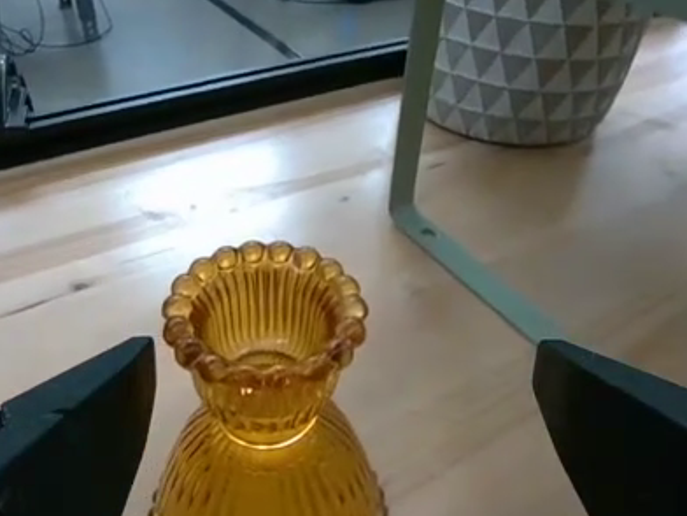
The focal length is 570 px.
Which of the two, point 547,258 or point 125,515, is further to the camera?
point 547,258

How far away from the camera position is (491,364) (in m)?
0.222

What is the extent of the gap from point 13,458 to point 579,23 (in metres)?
0.322

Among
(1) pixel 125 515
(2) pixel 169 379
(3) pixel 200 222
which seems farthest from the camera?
(3) pixel 200 222

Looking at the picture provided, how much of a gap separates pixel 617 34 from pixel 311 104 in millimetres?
181

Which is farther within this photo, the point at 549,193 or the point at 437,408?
the point at 549,193

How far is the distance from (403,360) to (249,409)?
12.9 cm

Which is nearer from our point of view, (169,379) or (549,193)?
(169,379)

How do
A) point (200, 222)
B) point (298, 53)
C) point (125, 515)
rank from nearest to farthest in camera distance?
point (125, 515) < point (200, 222) < point (298, 53)

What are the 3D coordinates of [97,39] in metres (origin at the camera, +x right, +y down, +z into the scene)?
(-1.145, -1.014, 2.553)

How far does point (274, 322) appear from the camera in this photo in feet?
0.365

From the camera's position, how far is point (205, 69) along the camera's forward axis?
238.9 centimetres

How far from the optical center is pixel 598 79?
331 mm

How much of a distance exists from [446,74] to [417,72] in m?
0.108

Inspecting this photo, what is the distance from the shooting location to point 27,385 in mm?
195

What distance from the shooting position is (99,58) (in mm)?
2386

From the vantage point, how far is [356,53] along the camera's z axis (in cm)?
41.1

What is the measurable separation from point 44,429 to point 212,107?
1.042 ft

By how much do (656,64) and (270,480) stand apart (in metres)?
0.502

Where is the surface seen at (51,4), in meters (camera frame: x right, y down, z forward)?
(-1.535, -1.333, 2.866)

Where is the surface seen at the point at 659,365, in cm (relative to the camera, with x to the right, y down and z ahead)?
(12.3, 4.2, 23.2)

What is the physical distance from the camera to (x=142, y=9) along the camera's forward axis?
290.2 cm

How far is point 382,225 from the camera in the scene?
286mm
